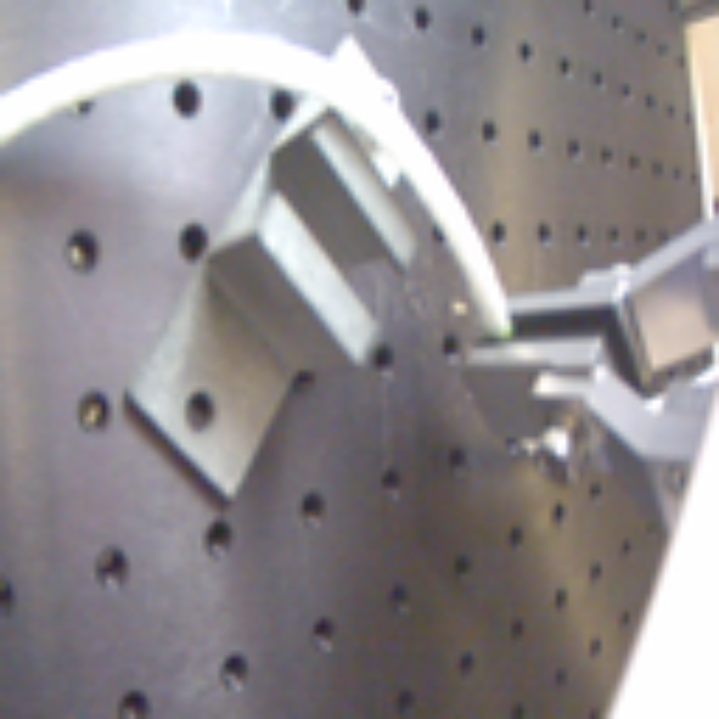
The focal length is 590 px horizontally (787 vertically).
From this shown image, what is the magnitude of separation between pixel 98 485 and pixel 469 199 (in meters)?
0.121

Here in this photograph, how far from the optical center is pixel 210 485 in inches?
5.00

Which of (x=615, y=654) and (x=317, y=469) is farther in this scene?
(x=615, y=654)

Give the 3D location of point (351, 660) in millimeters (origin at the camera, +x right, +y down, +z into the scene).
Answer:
(-4, 59, 149)

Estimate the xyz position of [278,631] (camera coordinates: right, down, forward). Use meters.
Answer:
(-0.021, 0.049, 0.136)

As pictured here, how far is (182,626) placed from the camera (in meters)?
0.122

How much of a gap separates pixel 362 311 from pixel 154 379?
0.044 meters

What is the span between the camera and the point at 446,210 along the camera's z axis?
0.398 feet

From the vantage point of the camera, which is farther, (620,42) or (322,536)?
(620,42)

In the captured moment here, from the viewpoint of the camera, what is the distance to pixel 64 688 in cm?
10.6

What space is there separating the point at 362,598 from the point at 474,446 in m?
0.050

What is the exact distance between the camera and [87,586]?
0.110 metres

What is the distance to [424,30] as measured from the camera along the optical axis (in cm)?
17.8

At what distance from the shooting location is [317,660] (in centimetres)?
14.3

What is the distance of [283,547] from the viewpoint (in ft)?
0.452

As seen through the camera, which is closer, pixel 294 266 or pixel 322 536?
pixel 294 266

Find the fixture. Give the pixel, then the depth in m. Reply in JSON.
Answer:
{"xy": [278, 289], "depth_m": 0.113}

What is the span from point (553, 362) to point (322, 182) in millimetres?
52

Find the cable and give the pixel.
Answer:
(171, 58)
